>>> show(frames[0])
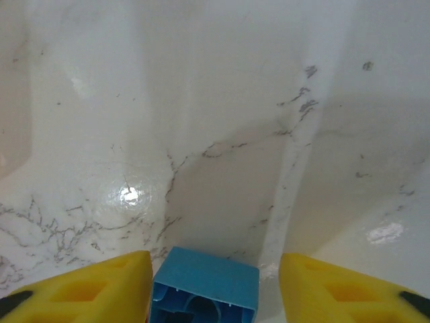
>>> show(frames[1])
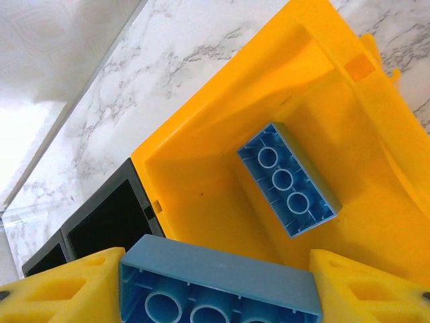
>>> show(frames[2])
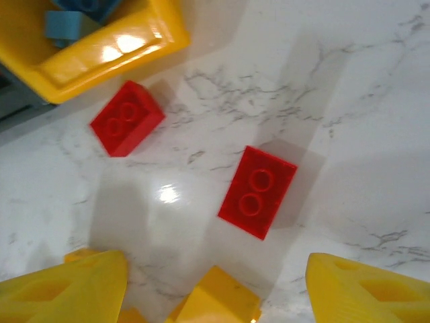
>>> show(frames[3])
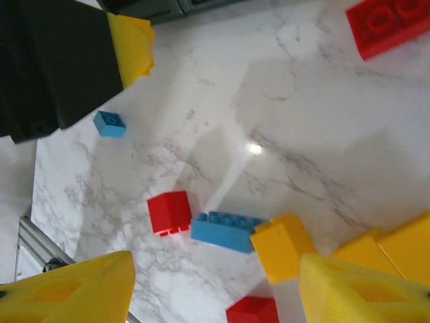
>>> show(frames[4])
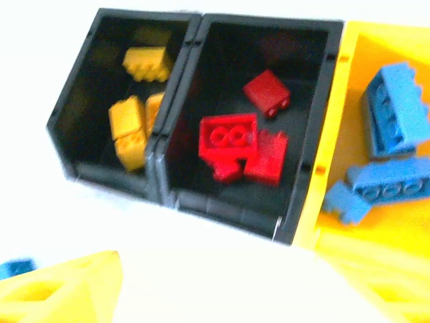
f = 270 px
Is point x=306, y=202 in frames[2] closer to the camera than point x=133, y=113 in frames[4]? yes
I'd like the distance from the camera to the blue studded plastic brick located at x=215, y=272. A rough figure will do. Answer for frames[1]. 3 in
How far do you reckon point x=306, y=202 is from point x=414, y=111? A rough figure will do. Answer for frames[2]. 3 in
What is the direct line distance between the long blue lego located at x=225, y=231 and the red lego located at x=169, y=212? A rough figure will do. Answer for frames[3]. 3 in
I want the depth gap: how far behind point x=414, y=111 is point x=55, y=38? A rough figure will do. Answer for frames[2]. 2 in
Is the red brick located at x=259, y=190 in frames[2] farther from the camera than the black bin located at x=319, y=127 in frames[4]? no
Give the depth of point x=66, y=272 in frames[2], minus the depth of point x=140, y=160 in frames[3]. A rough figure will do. -11 in
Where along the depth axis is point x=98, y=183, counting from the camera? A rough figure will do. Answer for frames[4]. 11 in
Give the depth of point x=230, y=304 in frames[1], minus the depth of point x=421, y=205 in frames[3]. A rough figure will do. -3 in
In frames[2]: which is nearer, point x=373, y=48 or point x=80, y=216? point x=373, y=48
